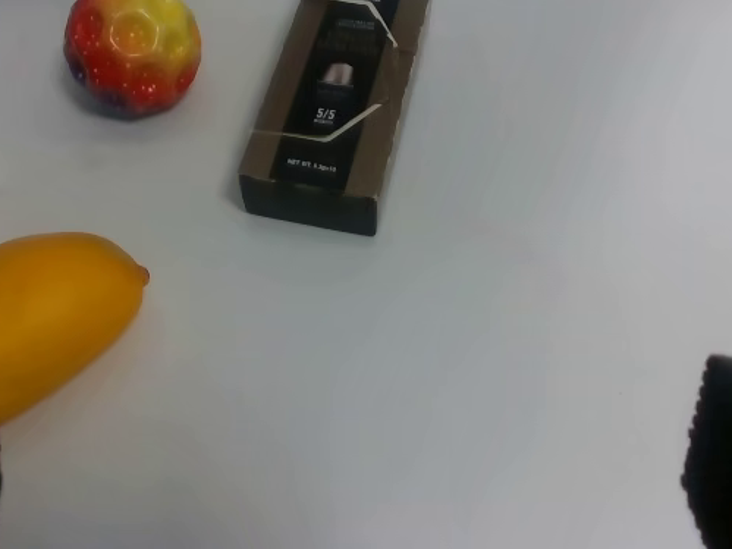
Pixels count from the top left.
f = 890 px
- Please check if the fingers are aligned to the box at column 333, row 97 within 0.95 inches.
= no
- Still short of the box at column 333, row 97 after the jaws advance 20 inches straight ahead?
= no
